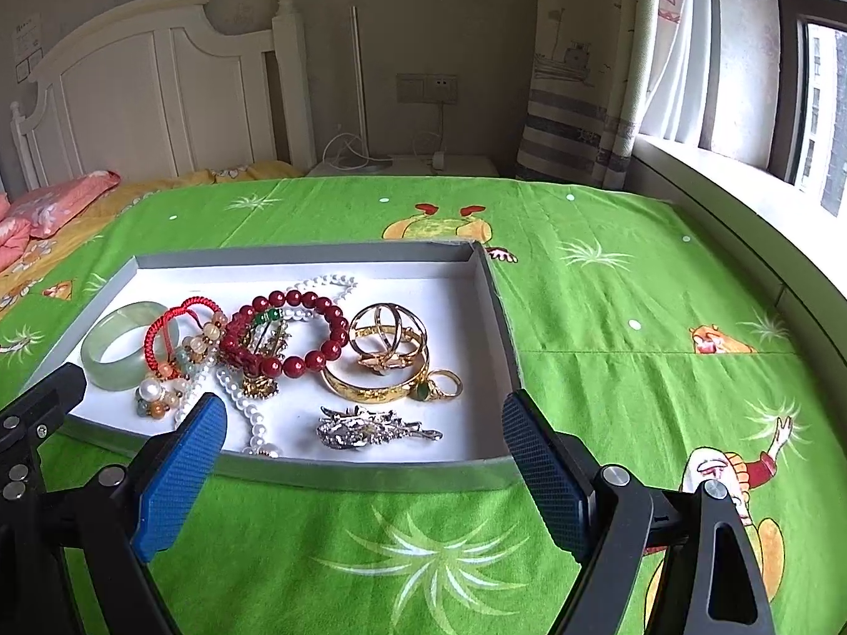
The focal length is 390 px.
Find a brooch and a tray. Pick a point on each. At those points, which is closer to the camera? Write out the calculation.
Brooch: at (373, 428), depth: about 17.4 cm
Tray: at (363, 476), depth: about 14.4 cm
Compare the depths: 14.4 < 17.4
Answer: tray
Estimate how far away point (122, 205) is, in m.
1.06
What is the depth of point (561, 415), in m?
0.18
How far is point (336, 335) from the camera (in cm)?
21.6
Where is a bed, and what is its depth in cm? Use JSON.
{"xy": [613, 271], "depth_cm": 27.9}
